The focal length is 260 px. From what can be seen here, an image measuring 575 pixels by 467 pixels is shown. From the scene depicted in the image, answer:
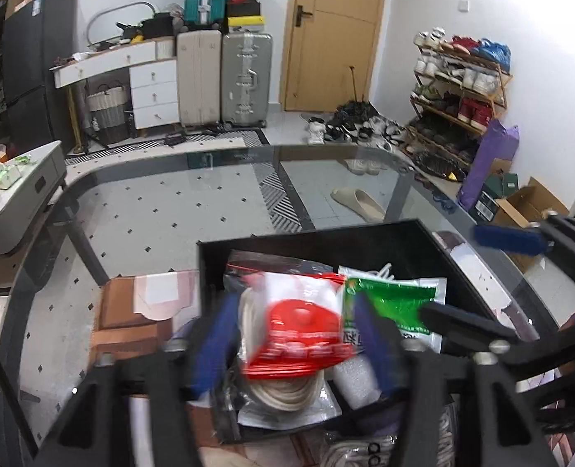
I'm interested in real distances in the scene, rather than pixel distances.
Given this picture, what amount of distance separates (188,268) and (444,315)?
23.4 cm

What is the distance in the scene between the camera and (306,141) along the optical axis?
66.27 inches

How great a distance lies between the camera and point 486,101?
946 mm

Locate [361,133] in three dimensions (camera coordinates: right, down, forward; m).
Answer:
(0.528, -0.723, 1.681)

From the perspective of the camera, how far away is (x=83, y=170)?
1.231m

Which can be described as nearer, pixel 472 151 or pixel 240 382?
pixel 240 382

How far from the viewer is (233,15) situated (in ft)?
4.086

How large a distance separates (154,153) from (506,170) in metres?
2.158

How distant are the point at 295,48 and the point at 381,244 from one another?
230.7cm

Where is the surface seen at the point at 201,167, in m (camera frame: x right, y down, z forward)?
(-0.158, -0.121, 0.439)

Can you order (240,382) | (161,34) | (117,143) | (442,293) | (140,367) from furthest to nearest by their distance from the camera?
(117,143) > (161,34) > (442,293) > (240,382) > (140,367)

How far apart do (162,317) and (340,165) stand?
424 mm

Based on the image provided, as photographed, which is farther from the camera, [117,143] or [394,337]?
[117,143]

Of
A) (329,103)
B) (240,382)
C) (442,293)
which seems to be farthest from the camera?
(329,103)

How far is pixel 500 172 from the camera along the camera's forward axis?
1030 mm

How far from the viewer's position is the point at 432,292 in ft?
0.522

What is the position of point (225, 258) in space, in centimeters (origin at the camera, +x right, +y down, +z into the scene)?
(-4.0, 1.7, 16.2)

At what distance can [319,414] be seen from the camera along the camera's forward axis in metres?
0.134

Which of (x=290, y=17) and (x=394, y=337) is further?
(x=290, y=17)

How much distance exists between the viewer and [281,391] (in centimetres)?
12.2

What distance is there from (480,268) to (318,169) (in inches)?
12.97

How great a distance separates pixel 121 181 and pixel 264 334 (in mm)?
419

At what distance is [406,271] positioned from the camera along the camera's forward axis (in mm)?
205
